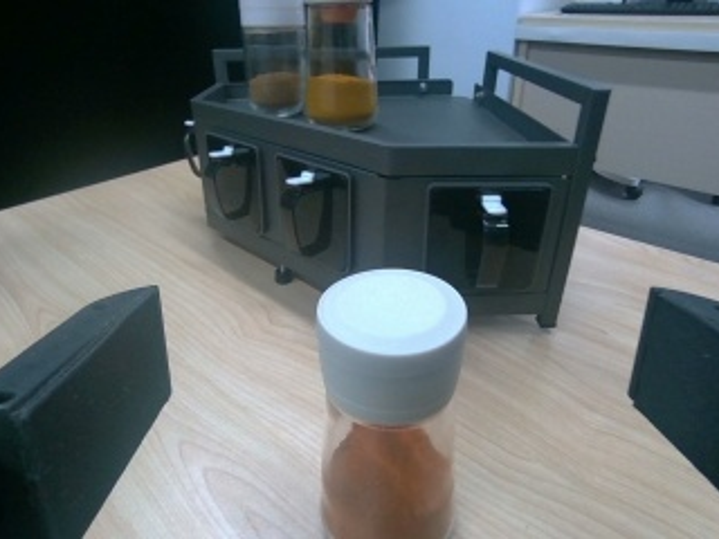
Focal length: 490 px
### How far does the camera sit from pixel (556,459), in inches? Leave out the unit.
12.4

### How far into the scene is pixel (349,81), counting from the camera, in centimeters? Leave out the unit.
44.2

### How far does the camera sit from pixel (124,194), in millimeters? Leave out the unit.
737

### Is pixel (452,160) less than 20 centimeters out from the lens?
No

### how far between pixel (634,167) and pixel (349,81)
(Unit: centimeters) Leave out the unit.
141.1

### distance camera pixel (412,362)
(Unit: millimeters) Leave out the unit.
181

